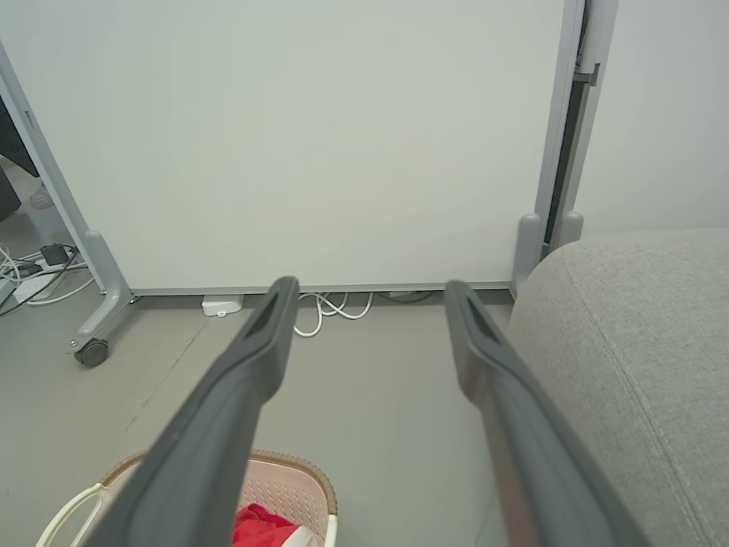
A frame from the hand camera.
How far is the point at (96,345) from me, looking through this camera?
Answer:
approximately 81.9 cm
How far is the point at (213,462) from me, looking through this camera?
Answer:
approximately 6.2 cm
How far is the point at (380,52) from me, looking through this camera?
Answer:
approximately 58.9 cm
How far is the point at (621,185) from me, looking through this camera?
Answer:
approximately 66.7 cm
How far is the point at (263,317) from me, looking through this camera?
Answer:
approximately 9.3 cm
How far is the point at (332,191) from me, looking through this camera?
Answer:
approximately 73.3 cm
